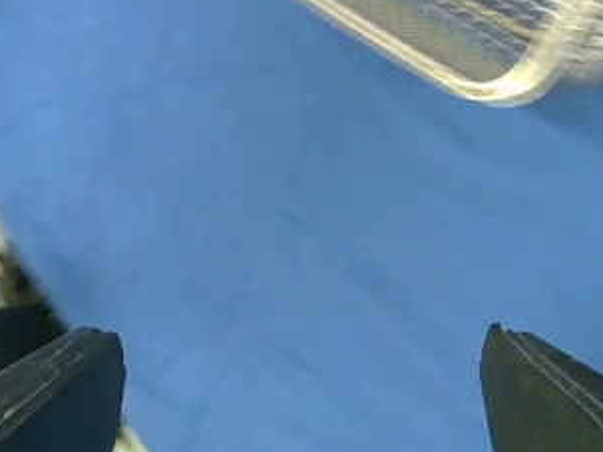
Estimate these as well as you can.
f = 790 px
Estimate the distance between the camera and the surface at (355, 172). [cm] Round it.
39 centimetres
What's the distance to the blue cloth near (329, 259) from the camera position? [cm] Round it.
40 centimetres
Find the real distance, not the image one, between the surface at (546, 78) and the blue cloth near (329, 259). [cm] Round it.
18 centimetres
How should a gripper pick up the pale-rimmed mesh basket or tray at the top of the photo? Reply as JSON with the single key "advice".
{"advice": "Grip it firmly by the rim and lift it slowly, keeping it level."}
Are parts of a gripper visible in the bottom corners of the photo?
Yes, a dark gripper finger shows in each bottom corner.
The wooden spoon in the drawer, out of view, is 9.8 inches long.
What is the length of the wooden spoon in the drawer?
9.8 inches
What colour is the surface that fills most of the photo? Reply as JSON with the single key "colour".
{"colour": "blue"}
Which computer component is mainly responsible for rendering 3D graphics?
The graphics card (GPU)
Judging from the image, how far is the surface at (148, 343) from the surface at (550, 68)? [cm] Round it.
36 centimetres
